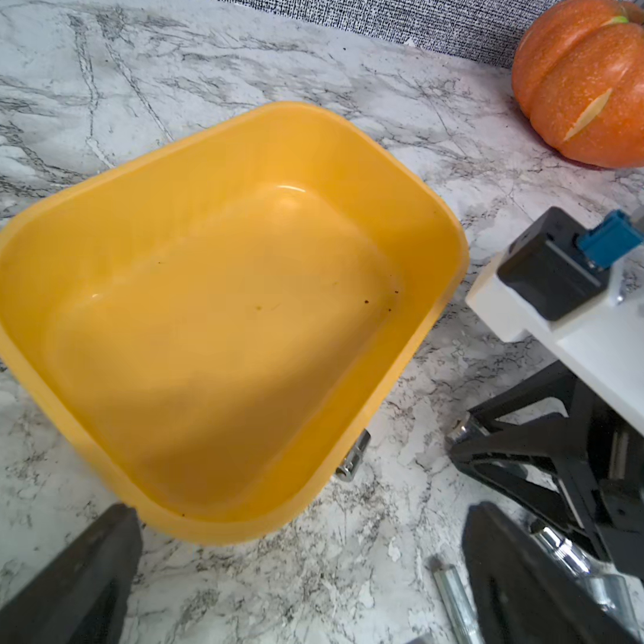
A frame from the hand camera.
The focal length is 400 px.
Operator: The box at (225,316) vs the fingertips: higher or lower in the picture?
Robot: higher
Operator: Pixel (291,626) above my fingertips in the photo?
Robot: no
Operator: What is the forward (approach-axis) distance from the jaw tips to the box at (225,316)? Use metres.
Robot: 0.139
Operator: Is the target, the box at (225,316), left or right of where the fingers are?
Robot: left
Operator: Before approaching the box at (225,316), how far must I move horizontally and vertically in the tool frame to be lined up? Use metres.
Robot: 0.040 to the left, then 0.028 down
